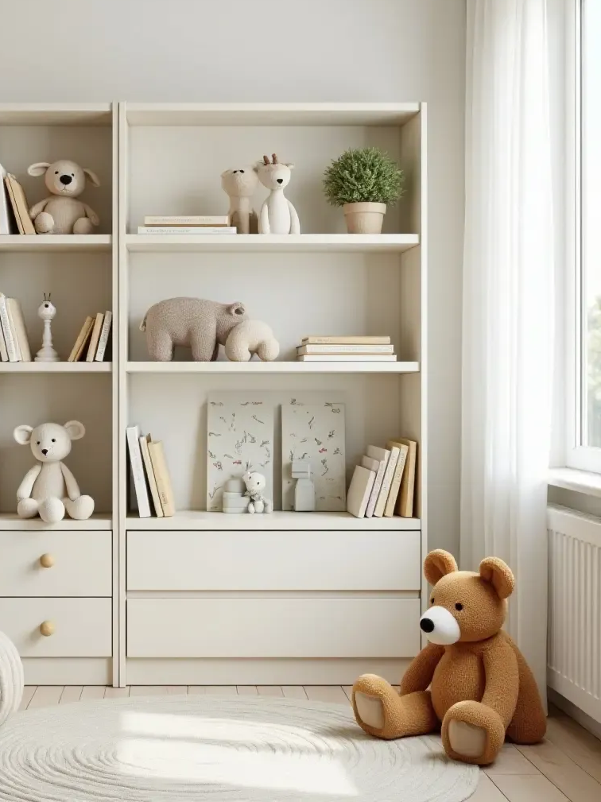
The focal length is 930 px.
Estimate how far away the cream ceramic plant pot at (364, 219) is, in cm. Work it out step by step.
Edge pixels: (342, 209), (386, 209)
True size ≈ 14.4 cm
Size in pixels = 386 - 342 = 44 px
Distance from the camera = focal length · true size / size in pixels = 930 · 14.4 / 44 = 304.4 cm
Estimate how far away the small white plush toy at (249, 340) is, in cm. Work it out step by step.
Edge pixels: (224, 345), (279, 345)
True size ≈ 17.7 cm
Size in pixels = 279 - 224 = 55 px
Distance from the camera = focal length · true size / size in pixels = 930 · 17.7 / 55 = 299.3 cm
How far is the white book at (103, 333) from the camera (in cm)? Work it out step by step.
Edge pixels: (106, 310), (99, 362)
True size ≈ 16.6 cm
Size in pixels = √((106 - 99)² + (362 - 310)²) = 52 px
Distance from the camera = focal length · true size / size in pixels = 930 · 16.6 / 52 = 296.9 cm
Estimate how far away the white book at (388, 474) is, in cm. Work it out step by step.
Edge pixels: (383, 449), (379, 516)
True size ≈ 21.9 cm
Size in pixels = √((383 - 379)² + (516 - 449)²) = 67 px
Distance from the camera = focal length · true size / size in pixels = 930 · 21.9 / 67 = 304.0 cm
